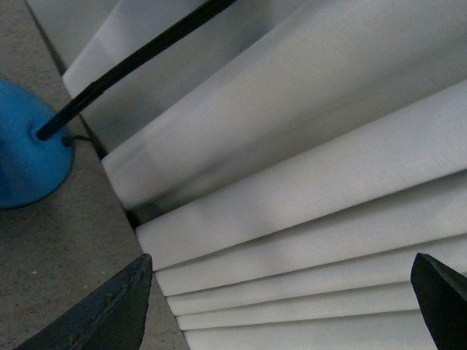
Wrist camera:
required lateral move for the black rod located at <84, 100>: left
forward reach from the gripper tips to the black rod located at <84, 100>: 19 cm
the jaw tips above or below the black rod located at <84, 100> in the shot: below
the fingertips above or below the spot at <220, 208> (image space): below
